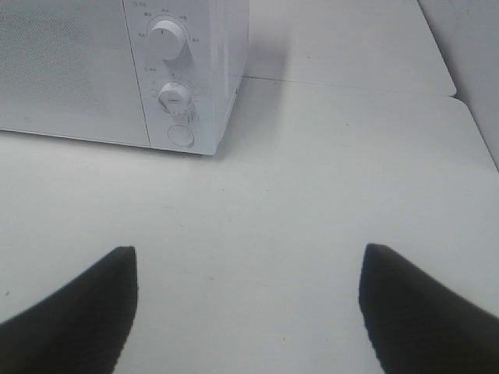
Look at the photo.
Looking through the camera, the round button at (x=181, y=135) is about 52.2 centimetres away.
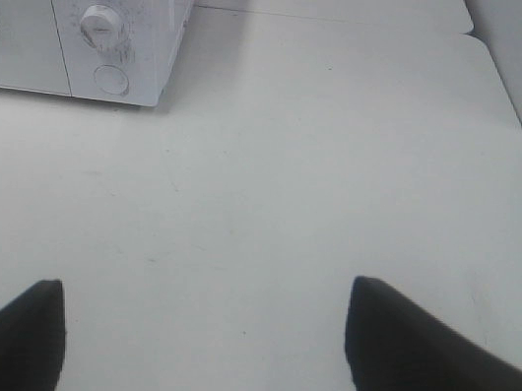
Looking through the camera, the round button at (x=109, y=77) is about 50.0 centimetres away.
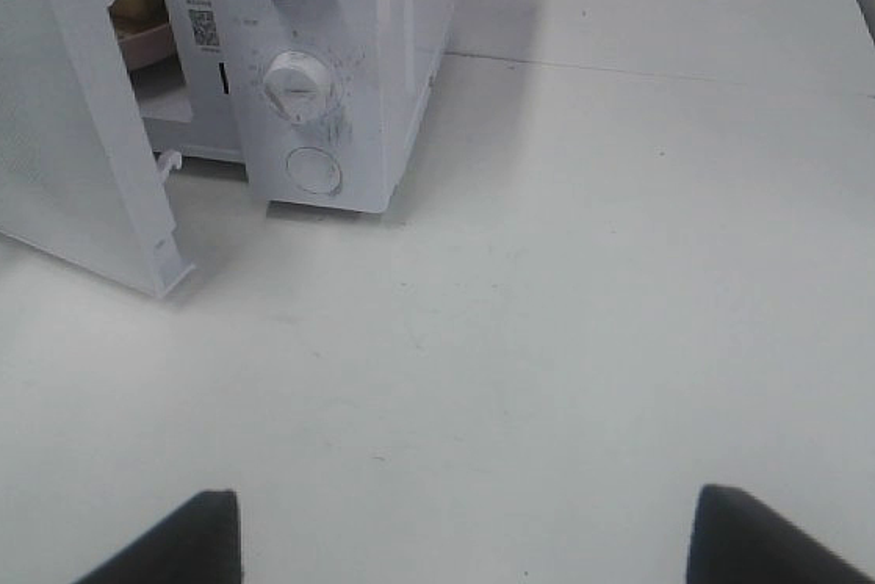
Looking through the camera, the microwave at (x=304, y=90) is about 44.0 centimetres away.
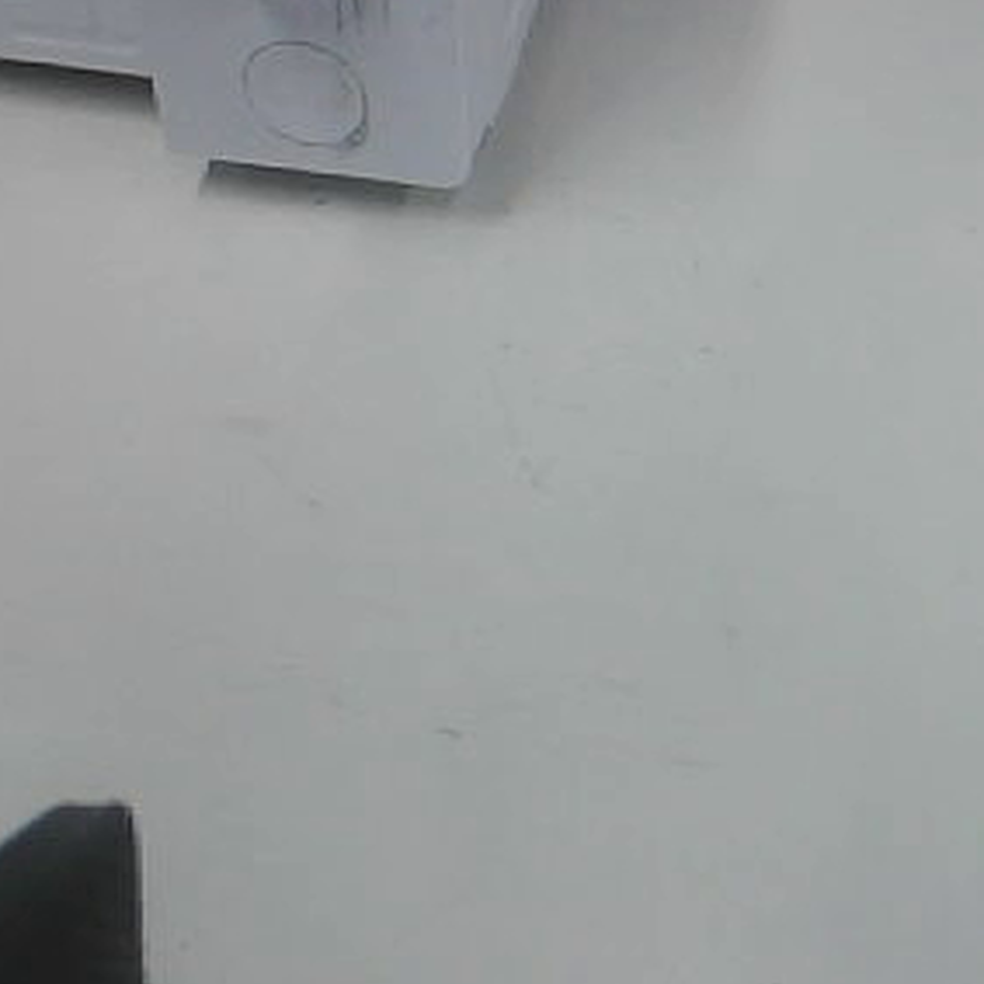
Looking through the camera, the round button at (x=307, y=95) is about 50.1 centimetres away.
